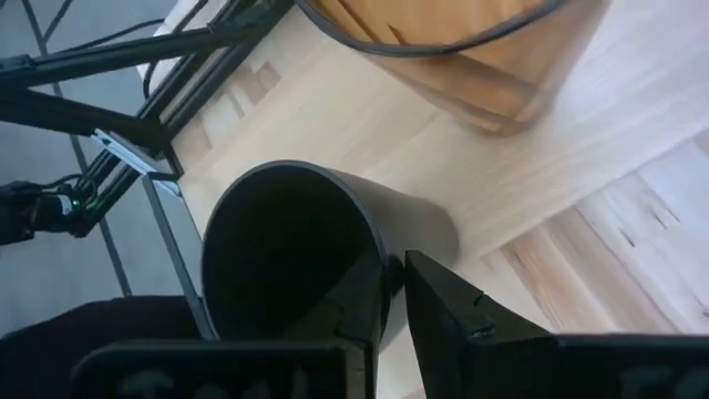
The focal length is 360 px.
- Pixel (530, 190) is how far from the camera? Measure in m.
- Roughly 0.206 m
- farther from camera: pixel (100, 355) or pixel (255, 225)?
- Pixel (255, 225)
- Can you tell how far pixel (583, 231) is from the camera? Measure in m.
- Roughly 0.317 m
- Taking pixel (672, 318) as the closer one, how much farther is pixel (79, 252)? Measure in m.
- Roughly 1.857 m
